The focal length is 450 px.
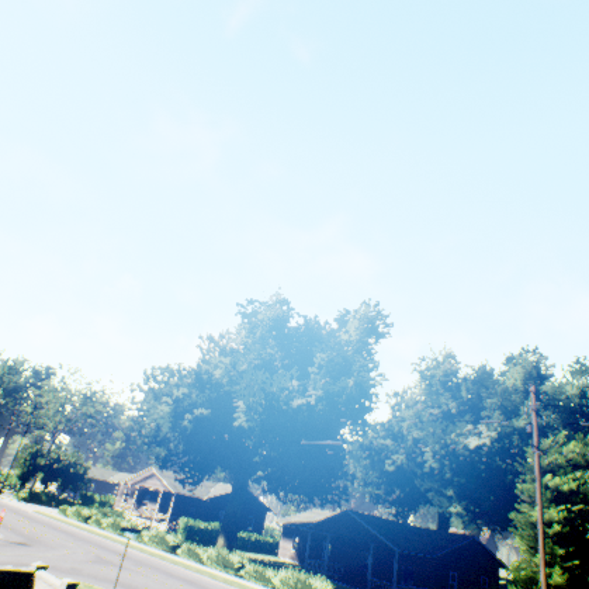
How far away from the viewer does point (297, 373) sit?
36.0 meters

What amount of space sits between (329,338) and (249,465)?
13256 mm

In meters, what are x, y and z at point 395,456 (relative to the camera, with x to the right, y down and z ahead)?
(11.33, 18.50, 50.60)

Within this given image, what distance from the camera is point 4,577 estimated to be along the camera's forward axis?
48.5 ft

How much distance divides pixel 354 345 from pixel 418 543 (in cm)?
1746

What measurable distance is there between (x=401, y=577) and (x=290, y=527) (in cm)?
1568

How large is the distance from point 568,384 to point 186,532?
58626 mm

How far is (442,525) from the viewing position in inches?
2098

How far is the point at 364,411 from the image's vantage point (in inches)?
1436

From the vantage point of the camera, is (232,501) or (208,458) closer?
(208,458)

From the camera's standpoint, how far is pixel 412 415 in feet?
183

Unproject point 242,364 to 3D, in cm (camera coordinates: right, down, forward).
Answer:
(-476, 660, 4043)

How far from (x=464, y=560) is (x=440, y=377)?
20.3m

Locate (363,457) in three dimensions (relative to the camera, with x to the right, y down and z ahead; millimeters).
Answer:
(8673, 21034, 56898)

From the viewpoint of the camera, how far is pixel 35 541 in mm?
26539

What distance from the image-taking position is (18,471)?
56.2 m

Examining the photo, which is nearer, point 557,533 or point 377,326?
point 557,533

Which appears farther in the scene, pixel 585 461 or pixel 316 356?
pixel 585 461

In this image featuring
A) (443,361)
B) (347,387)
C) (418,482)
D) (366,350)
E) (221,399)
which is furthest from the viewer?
(443,361)

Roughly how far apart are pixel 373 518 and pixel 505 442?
18.1m

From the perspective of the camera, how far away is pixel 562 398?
71.7 m

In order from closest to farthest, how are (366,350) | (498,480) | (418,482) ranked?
(366,350)
(498,480)
(418,482)

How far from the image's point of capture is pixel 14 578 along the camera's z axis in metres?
15.0
